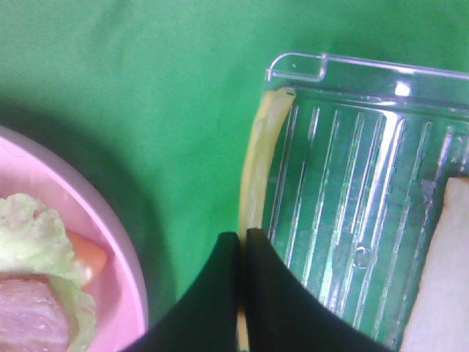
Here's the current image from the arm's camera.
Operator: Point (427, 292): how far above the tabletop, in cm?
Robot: around 1.7 cm
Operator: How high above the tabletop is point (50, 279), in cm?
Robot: around 3.0 cm
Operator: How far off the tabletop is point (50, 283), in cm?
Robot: around 3.1 cm
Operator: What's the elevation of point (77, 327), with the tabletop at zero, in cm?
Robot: around 2.9 cm
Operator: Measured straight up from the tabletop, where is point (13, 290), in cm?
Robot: around 3.4 cm
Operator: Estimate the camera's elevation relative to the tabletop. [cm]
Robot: around 19.2 cm
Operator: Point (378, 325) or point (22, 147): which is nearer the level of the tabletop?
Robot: point (378, 325)
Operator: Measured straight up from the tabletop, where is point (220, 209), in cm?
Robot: around 0.0 cm
